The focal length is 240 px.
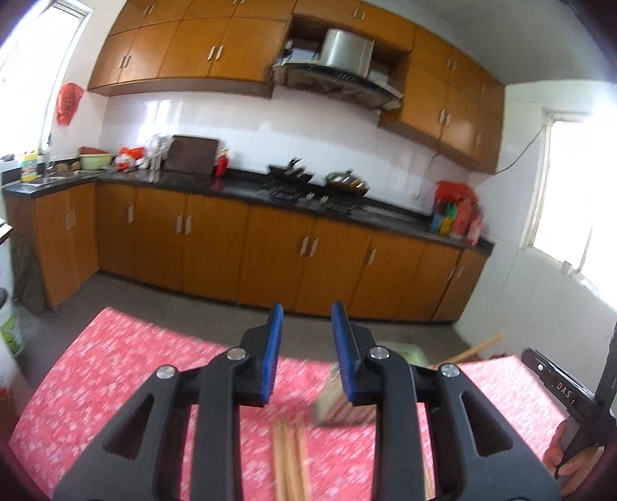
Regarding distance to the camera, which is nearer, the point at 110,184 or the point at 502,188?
the point at 110,184

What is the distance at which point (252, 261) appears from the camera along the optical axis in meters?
1.45

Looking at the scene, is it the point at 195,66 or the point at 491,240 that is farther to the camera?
the point at 491,240

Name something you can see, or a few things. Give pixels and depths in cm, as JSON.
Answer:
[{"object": "holder", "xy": [341, 405], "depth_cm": 27.9}]

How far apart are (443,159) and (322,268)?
163.2 cm

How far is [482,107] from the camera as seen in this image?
4.513ft

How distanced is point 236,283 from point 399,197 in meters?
1.55

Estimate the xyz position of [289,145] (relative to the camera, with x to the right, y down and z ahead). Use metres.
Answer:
(-0.149, -0.846, 1.753)

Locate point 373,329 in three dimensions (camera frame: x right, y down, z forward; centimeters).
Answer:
(50.1, 59.5, 169.7)

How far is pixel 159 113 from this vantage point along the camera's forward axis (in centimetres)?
150.2

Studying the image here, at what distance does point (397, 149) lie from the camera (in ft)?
6.07

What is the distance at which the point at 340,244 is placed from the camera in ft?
4.82

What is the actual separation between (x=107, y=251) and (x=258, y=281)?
1206 mm

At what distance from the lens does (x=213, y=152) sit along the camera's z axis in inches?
64.75

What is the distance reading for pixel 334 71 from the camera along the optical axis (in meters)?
1.17

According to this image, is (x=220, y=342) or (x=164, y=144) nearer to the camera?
(x=220, y=342)

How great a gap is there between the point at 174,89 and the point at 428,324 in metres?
3.04

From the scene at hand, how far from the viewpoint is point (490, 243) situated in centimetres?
164.6
